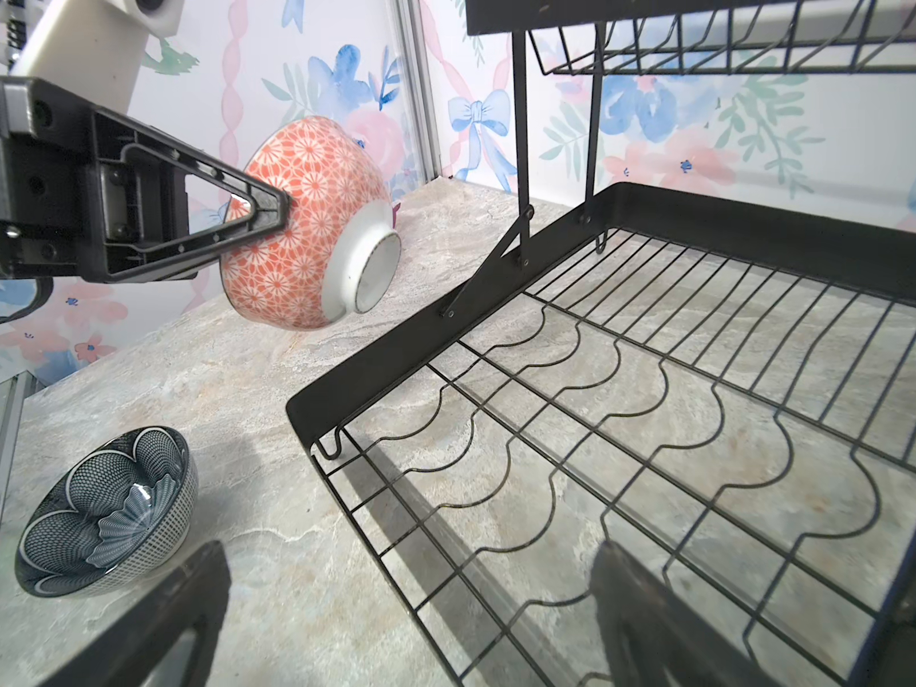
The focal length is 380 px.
To aim the arm at the bowl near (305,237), jog it 53 mm to the left and 48 mm up.
The bowl has a depth from the camera of 182 mm.
